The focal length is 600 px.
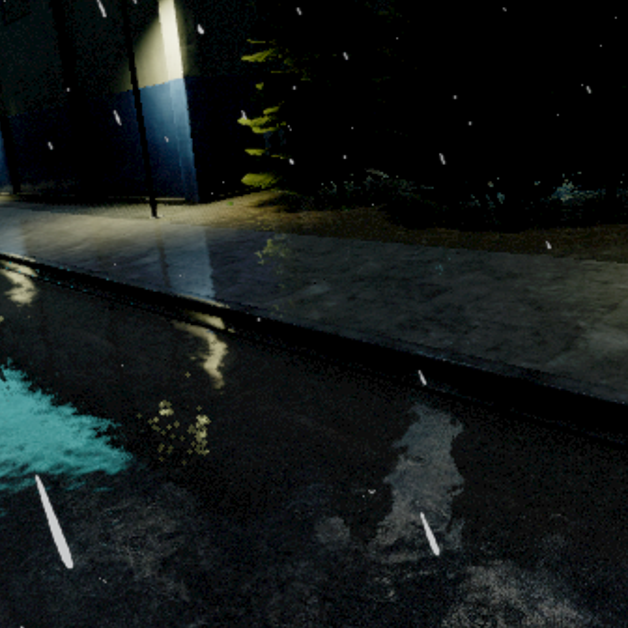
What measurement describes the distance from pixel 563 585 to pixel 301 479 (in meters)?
2.36

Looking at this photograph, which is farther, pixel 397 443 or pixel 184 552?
pixel 397 443

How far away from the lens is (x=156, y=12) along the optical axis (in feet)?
77.1

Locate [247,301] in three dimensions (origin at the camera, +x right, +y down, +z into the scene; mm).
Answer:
(-1269, -252, 11001)

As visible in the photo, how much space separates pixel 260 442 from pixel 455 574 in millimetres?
2600

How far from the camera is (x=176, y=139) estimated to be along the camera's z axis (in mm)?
25099

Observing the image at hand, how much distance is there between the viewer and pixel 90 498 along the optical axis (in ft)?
19.7

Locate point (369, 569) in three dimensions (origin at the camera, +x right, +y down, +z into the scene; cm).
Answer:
(39, 201, 506)

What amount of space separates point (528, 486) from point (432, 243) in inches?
367

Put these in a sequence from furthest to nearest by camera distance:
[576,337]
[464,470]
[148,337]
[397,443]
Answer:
[148,337] > [576,337] > [397,443] > [464,470]

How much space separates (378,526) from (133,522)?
2.26 meters

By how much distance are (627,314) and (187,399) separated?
6215 mm

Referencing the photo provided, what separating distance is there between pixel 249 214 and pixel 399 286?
36.9ft

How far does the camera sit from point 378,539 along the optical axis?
5.38m

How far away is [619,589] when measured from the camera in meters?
4.85

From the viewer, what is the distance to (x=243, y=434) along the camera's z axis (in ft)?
23.2

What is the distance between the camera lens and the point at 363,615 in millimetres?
4625

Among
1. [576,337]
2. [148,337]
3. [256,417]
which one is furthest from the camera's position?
[148,337]

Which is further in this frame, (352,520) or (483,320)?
(483,320)

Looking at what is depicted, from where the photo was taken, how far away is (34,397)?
8300 mm

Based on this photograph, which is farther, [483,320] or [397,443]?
[483,320]

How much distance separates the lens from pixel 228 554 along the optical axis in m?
5.23

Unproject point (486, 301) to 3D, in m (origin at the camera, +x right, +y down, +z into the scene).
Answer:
(2.66, -0.24, 10.09)
